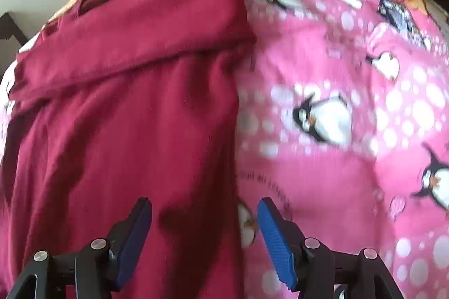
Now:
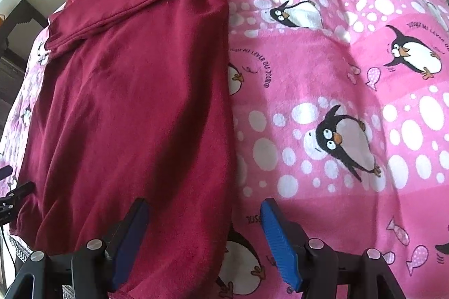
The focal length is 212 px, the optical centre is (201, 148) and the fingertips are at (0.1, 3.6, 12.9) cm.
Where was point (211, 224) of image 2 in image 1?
out of view
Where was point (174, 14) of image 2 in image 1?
[162, 95]
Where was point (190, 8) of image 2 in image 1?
[186, 93]
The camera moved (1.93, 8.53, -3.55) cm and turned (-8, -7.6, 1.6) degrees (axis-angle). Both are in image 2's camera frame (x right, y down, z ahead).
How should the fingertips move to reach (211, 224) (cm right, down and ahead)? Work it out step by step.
Same point in image 1: out of view, so can't triangulate
Depth ≈ 11.7 cm
Right of the camera ≈ 0.6 cm
Down from the camera ≈ 4.4 cm
From the fingertips = (right, down, depth) - fingertips = (0.6, 4.4, 11.7) - (0.1, 3.6, 12.9) = (0.5, 0.8, -1.2) cm
Between the fingers? yes
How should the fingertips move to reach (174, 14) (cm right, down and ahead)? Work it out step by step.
Same point in image 1: (162, 95)
Lens distortion: too large to triangulate
Depth ≈ 21.0 cm
Right of the camera ≈ -3.1 cm
Down from the camera ≈ -15.7 cm
From the fingertips = (right, down, depth) - fingertips = (-3.1, -15.7, 21.0) - (0.1, 3.6, 12.9) = (-3.2, -19.3, 8.1) cm
Between the fingers? no
